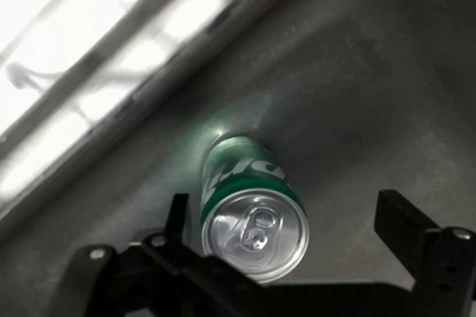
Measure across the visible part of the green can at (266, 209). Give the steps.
Real span ≈ 5.2 cm
Edge pixels: (200, 209), (304, 209)
Span in the image = 304 - 200 = 104 px
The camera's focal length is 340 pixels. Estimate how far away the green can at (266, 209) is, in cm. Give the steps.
Depth = focal length * real span / span in the image = 340 * 5.2 / 104 = 17.0 cm
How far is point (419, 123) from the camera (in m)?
0.257
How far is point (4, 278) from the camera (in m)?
0.278
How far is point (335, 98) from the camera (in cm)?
25.2
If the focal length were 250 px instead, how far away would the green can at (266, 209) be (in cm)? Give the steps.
Depth = focal length * real span / span in the image = 250 * 5.2 / 104 = 12.5 cm
